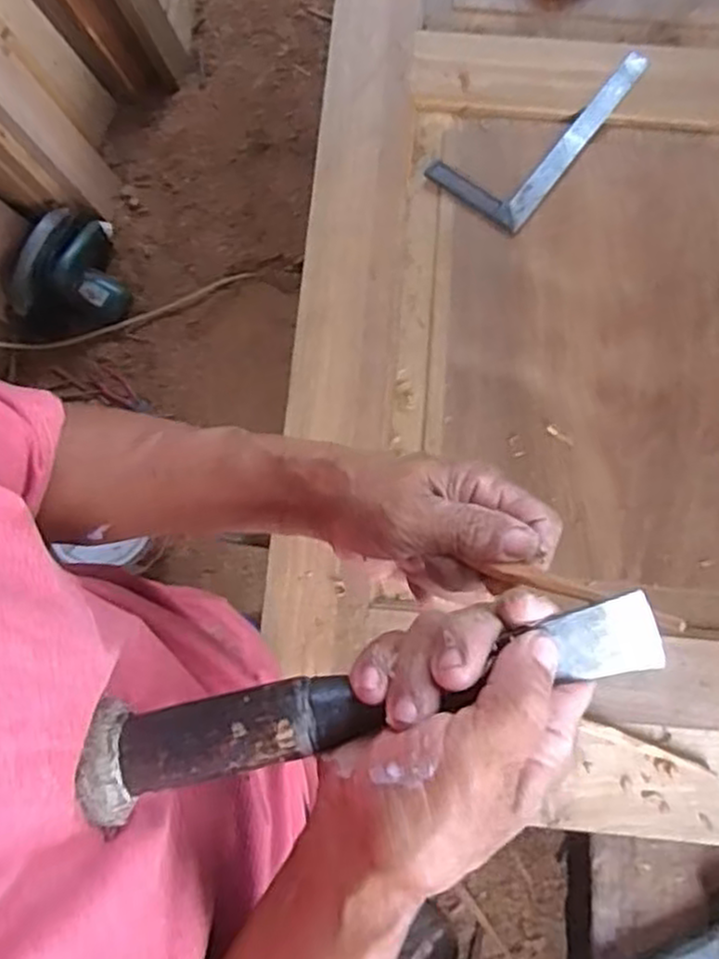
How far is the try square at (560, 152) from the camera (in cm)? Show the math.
Edge pixels: (425, 180), (647, 58)
Actual size ≈ 31.1 cm
Size in pixels = √((647 - 425)² + (180 - 58)²) = 253 px
Focal length ≈ 740 px
Distance = focal length · actual size / size in pixels = 740 · 31.1 / 253 = 91.0 cm
